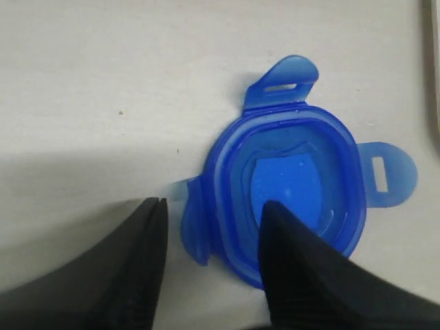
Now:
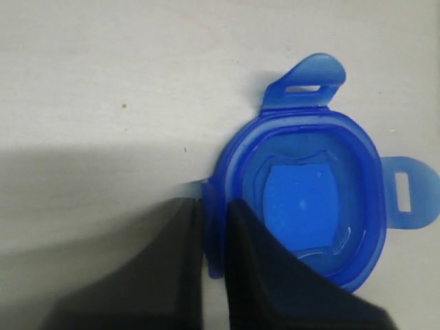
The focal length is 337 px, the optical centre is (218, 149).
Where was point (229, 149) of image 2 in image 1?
[218, 148]
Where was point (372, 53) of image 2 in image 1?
[350, 52]
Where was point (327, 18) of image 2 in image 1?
[306, 22]
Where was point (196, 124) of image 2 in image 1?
[187, 126]
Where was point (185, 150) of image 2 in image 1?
[177, 151]
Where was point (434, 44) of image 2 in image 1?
[409, 40]
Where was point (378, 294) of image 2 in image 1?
hidden
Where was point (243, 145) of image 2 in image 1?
[231, 144]
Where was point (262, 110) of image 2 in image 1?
[244, 110]
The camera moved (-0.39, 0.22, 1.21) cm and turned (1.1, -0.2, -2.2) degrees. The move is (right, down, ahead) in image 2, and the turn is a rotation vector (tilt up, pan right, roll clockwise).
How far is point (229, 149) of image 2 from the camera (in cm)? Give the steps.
Match in image 1: (218, 148)
Lens distortion: small
Without the rotation = (218, 148) rotated by (-1.1, 0.2, 2.2) degrees = (219, 154)
Shift in x = 219 - 229 = -10 px
Pixels from centre = 219 - 218 = 1 px
Depth = (focal length * move right - pixels from centre * move ahead) / shift = (337 * (-0.39) - 1 * 1.21) / (-10) = (-131.43 - 1.21) / (-10) = -132.64 / (-10) = 13.3 cm
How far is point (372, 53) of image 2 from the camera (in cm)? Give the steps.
Match in image 1: (350, 52)
Lens distortion: small
Without the rotation = (350, 52) rotated by (-1.1, 0.2, 2.2) degrees = (354, 64)
Shift in x = 354 - 372 = -18 px
Pixels from centre = 354 - 218 = 136 px
Depth = (focal length * move right - pixels from centre * move ahead) / shift = (337 * (-0.39) - 136 * 1.21) / (-18) = (-131.43 - 164.56) / (-18) = -295.99 / (-18) = 16.4 cm
